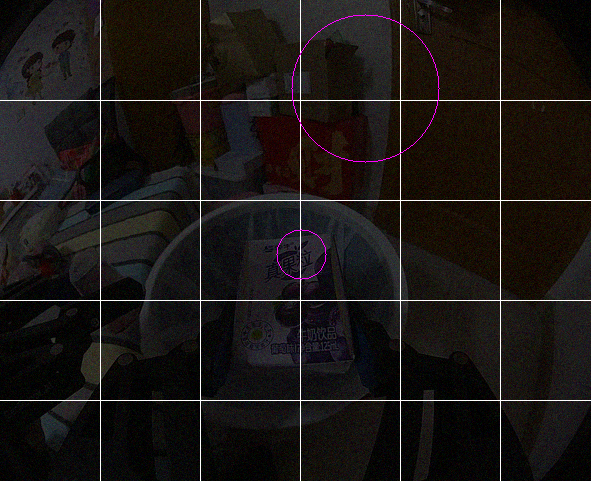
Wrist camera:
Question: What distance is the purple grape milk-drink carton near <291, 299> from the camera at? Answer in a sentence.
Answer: Its depth is about 3.8 in.

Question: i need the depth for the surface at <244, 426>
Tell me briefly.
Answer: 4.1 in or so.

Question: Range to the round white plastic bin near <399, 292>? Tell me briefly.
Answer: Roughly 6.2 in.

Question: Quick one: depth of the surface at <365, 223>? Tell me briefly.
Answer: 8.6 in from the camera.

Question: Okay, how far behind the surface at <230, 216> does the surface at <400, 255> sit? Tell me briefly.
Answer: Estimated 21.7 in.

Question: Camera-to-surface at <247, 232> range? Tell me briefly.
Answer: 11.1 in or so.

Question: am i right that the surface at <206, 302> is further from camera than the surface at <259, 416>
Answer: Yes.

